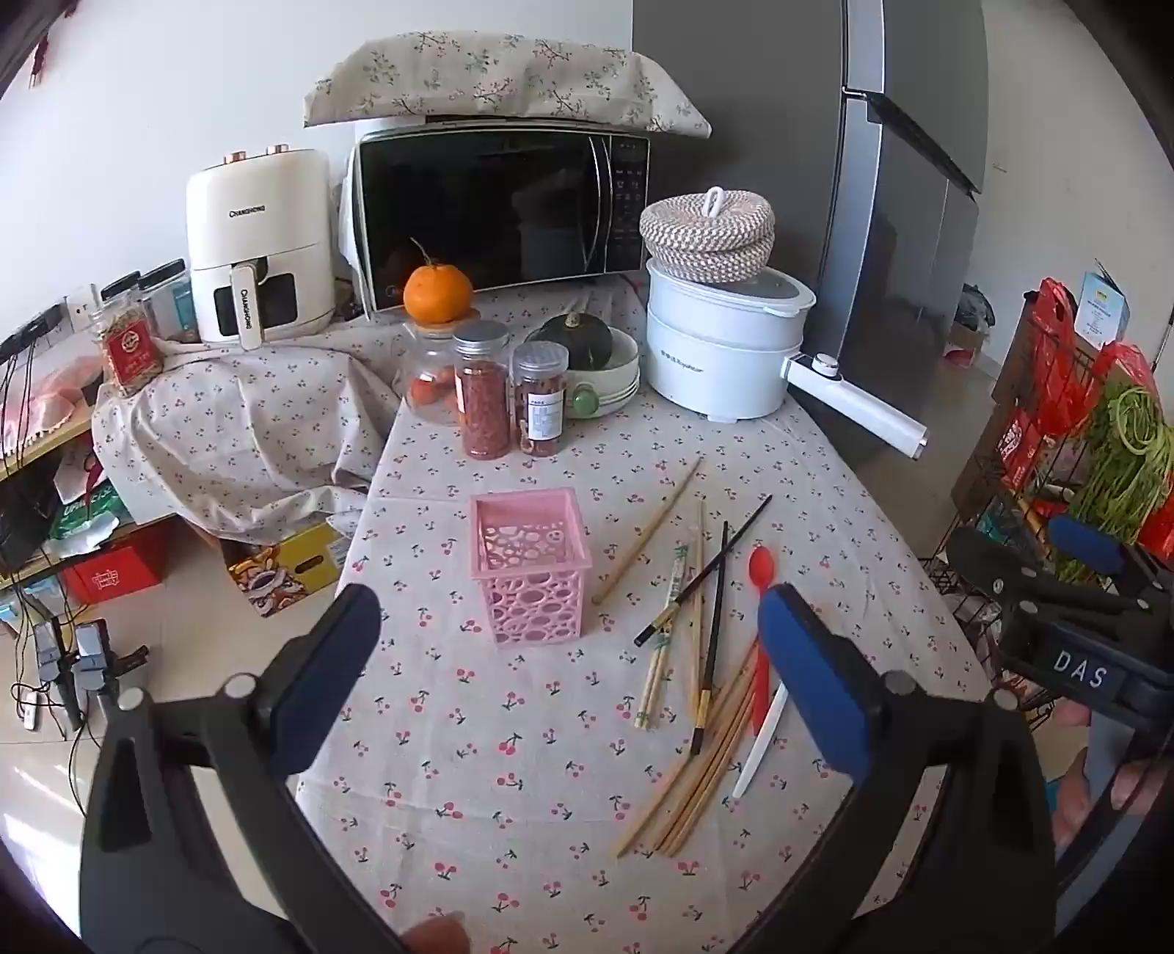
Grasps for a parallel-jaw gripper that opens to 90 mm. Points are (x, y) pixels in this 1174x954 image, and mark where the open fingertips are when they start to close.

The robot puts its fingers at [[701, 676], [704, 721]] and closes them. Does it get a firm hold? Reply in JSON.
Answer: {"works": false, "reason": "too_narrow"}

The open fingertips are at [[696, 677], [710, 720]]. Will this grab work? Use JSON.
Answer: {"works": false, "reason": "too_narrow"}

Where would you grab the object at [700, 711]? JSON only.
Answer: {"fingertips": [[686, 681], [723, 688]]}

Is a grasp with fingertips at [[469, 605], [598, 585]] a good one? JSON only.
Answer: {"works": true}

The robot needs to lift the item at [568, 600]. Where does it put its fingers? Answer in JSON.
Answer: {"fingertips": [[465, 573], [596, 580]]}

